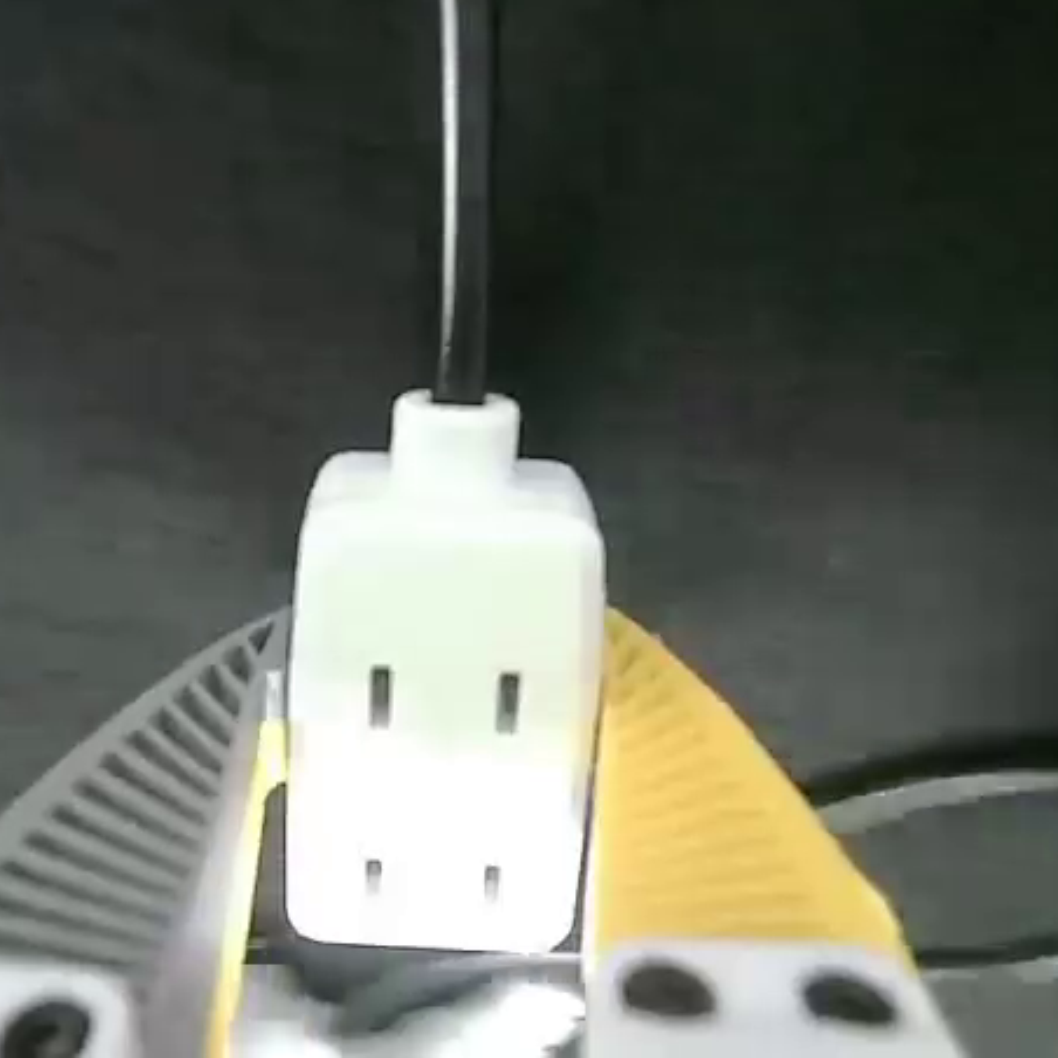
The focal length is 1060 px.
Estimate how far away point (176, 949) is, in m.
0.08
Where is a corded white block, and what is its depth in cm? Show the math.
Pixel: (450, 555)
Edge pixels: (424, 943), (463, 408)
Apparent span = √((463 − 424)² + (943 − 408)²) = 536 px
True span ≈ 5.9 cm
Depth = focal length × true span / apparent span = 1060 × 5.9 / 536 = 11.7 cm
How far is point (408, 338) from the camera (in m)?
0.14
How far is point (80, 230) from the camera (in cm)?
14.3
